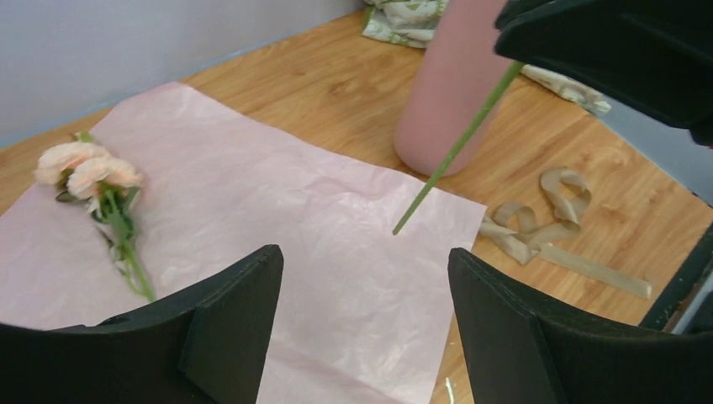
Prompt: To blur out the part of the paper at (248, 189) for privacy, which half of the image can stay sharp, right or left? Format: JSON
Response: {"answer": "right"}

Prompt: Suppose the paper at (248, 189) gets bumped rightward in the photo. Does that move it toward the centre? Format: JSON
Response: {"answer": "yes"}

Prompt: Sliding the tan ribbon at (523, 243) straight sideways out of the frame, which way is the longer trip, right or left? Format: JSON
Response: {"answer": "left"}

